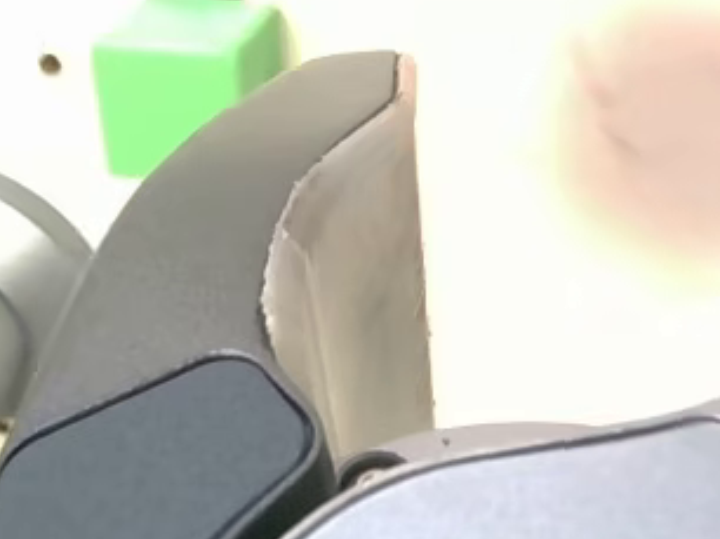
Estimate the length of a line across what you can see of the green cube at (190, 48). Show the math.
True span: about 5.0 cm
Edge pixels: (100, 117), (248, 5)
Span in pixels = sqrt((248 - 100)^2 + (117 - 5)^2) = 186 px
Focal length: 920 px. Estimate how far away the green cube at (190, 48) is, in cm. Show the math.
Distance from the camera = focal length * true span / span in pixels = 920 * 5.0 / 186 = 24.7 cm
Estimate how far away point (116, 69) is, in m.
0.240
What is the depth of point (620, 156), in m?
0.269
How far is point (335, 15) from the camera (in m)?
0.261
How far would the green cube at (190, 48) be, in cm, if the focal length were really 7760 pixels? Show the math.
Distance from the camera = focal length * true span / span in pixels = 7760 * 5.0 / 186 = 208.6 cm
